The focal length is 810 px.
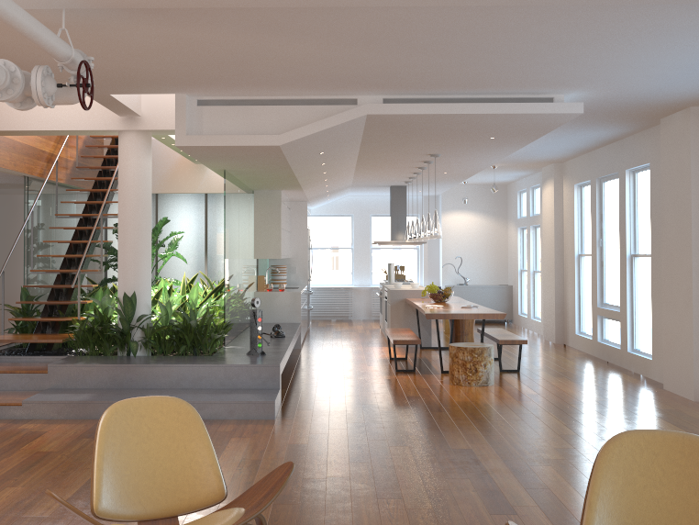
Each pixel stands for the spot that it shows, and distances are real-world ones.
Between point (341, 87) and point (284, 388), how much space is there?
322 cm

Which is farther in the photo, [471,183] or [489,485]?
[471,183]

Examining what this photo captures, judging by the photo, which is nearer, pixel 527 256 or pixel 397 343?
pixel 397 343

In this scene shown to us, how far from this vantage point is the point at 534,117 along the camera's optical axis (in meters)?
7.03

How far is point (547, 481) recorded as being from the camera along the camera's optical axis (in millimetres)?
4951

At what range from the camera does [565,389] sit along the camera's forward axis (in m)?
8.23

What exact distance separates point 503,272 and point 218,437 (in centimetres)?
1099

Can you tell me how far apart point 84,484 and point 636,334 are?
6.85 meters

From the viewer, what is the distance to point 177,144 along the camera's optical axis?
22.2 feet

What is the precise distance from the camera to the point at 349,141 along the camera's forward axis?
8.14 meters

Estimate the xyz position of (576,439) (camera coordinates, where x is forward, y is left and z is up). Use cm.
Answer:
(606, -166, -129)

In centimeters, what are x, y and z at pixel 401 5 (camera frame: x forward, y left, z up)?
(410, -26, 131)

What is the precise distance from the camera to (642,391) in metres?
8.14

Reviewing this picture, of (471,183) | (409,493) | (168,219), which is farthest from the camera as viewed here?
(471,183)

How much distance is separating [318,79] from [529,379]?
4341 mm

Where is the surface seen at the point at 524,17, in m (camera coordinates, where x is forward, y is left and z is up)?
(4.64, -1.00, 1.40)

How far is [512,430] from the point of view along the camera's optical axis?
6.33 m

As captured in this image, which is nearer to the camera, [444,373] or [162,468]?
[162,468]

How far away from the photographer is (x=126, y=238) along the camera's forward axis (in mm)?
7902

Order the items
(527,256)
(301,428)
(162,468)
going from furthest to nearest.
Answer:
1. (527,256)
2. (301,428)
3. (162,468)

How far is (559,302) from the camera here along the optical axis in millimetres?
12328

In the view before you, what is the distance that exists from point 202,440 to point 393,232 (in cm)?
1073

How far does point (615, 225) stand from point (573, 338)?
87.5 inches
